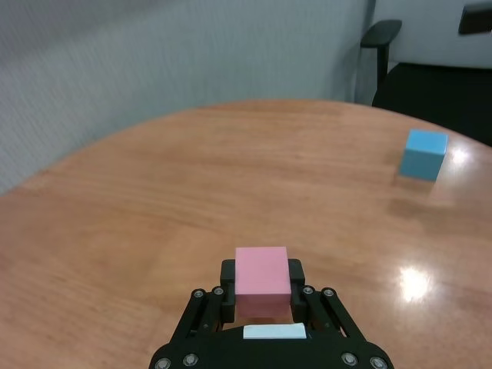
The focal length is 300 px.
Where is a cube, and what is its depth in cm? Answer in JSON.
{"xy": [424, 154], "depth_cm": 24.8}
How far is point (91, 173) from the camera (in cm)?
36.0
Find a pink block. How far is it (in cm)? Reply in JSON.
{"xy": [262, 267], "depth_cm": 16.5}
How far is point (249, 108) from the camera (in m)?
0.408
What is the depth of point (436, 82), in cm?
99.5
